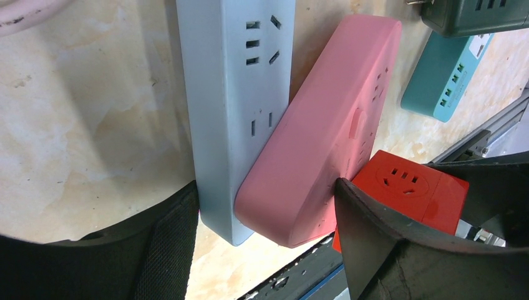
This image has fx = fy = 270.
Depth-wise, along the approach, the light blue power strip at (450, 57) lies in front of the fingers by 12.4 centimetres.
The lateral move that lines the hand up with the light blue power strip at (450, 57) is 15.3 centimetres right.
